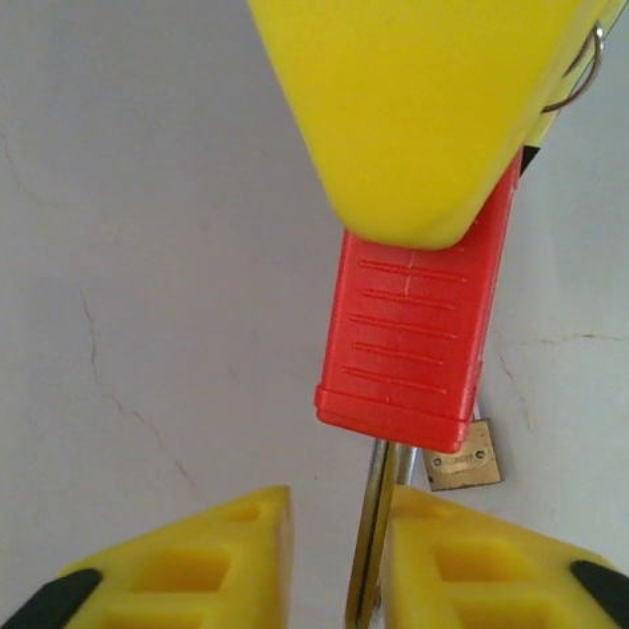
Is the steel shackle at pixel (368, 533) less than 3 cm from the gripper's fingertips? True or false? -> True.
